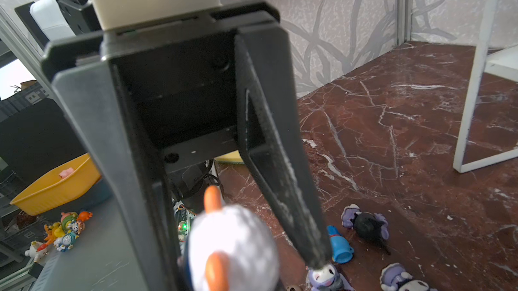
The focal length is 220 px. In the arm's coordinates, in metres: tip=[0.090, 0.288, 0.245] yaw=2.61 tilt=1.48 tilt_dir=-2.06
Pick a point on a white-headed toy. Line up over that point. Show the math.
White-headed toy: at (232, 258)
Going straight down, the gripper lands at: (230, 276)
Gap right in the picture ≈ 0.017 m
Gap up in the picture ≈ -0.019 m, ignoring height (the point only appears above the landing spot because of the viewpoint)
Picture right, in the arm's axes = (cos(yaw), sin(yaw)) = (cos(2.61), sin(2.61)) = (-0.862, 0.507)
Picture up, in the arm's axes = (-sin(yaw), cos(yaw)) = (-0.507, -0.862)
Move = gap right × picture right + gap up × picture up = 0.017 × (-0.862, 0.507) + (-0.019) × (-0.507, -0.862) = (-0.005, 0.025) m
New position = tip + move = (0.090, 0.288) + (-0.005, 0.025) = (0.085, 0.313) m
Distance to move = √((-0.005)² + 0.025²) = 0.025 m
Lined up before moving (within 0.02 m)? 0.025 ≥ 0.02, so no
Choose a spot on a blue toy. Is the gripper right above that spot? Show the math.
Blue toy: at (340, 245)
Going straight down, the gripper lands at: (230, 276)
Gap right in the picture ≈ 0.074 m
Gap up in the picture ≈ 0.132 m
Picture right, in the arm's axes = (cos(yaw), sin(yaw)) = (cos(2.61), sin(2.61)) = (-0.862, 0.507)
Picture up, in the arm's axes = (-sin(yaw), cos(yaw)) = (-0.507, -0.862)
Move = gap right × picture right + gap up × picture up = 0.074 × (-0.862, 0.507) + 0.132 × (-0.507, -0.862) = (-0.131, -0.076) m
New position = tip + move = (0.090, 0.288) + (-0.131, -0.076) = (-0.041, 0.212) m
Distance to move = √((-0.131)² + (-0.076)²) = 0.151 m
Lined up (within 0.02 m)? 0.151 ≥ 0.02, so no
